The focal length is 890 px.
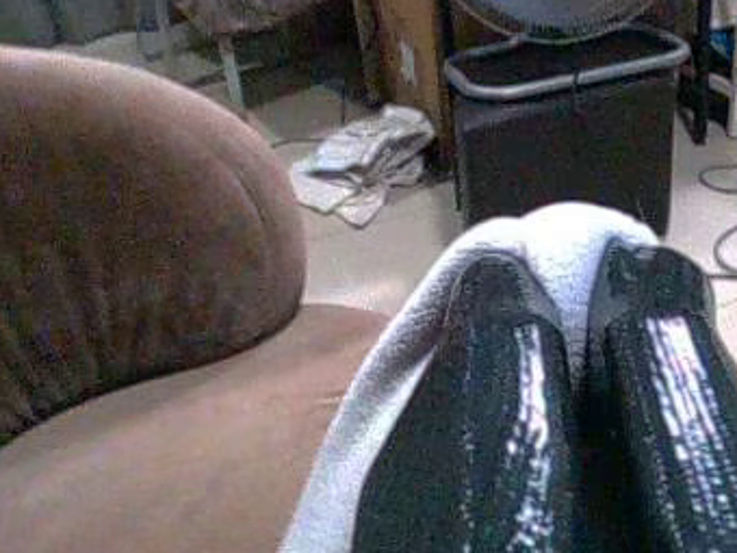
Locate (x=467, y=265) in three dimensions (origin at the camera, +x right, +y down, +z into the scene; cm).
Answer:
(1.0, -0.1, 8.6)

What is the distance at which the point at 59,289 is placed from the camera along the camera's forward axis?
0.786m

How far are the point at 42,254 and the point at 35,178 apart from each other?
63 mm

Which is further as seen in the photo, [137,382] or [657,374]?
[137,382]

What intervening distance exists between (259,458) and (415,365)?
627mm

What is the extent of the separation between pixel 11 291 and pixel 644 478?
30.43 inches

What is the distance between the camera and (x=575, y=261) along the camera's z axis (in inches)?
3.55

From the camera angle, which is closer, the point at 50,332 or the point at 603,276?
the point at 603,276

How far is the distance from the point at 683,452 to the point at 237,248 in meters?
0.765

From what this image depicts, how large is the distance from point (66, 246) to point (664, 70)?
100.0 cm

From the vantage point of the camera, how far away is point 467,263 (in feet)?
0.283

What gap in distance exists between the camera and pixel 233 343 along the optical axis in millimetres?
851

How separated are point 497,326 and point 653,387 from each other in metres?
0.013

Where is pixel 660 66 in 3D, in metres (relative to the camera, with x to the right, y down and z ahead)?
(0.473, -0.341, 1.376)

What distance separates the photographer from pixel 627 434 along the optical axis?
0.067m

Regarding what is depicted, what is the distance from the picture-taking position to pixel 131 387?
847 mm

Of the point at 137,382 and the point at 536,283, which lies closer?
the point at 536,283

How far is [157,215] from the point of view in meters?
0.787

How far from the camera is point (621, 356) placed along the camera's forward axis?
0.072 m

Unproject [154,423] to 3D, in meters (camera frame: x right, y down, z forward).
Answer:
(-0.174, 0.121, 0.781)

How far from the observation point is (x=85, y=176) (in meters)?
0.766
